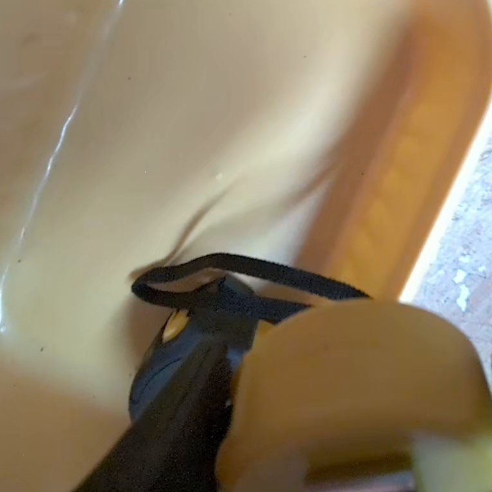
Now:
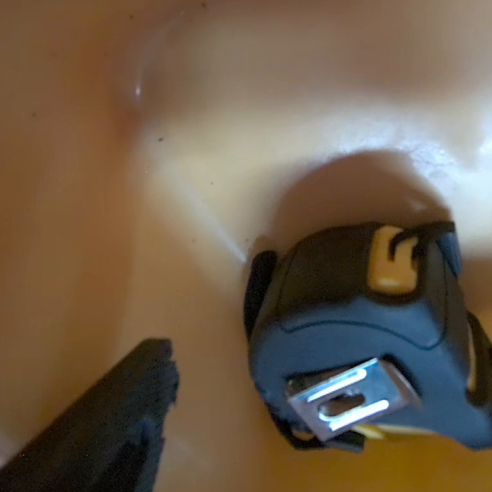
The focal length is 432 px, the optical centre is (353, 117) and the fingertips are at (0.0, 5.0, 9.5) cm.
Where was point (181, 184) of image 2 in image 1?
[67, 369]
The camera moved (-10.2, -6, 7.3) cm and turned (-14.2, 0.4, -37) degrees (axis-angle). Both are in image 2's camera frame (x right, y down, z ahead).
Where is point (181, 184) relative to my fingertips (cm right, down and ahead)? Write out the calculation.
Same point in image 1: (67, 369)
Lens distortion: small
With the camera's turn undone = (67, 369) rotated by (14.2, -0.4, 37) degrees = (20, 45)
Disparity in x = 20 - 181 = -161 px
Pixels from centre = 20 - 353 = -333 px
Depth = (focal length * move right - pixels from centre * move ahead) / disparity = (432 * (-10.2) - (-333) * 7.3) / (-161) = (-4406.4 - (-2430.9)) / (-161) = -1975.5 / (-161) = 12.3 cm
Right of the camera = (x - centre x) * depth / focal length = (181 - 353) * 12.3 / 432 = -4.9 cm
Down from the camera = (y - centre y) * depth / focal length = (184 - 117) * 12.3 / 432 = 1.9 cm
From the fingertips = (right, down, depth) - fingertips = (-4.9, 1.9, 12.3) - (0.0, 5.0, 9.5) = (-4.9, -3.1, 2.8) cm
Would the fingertips close on that exact spot? no
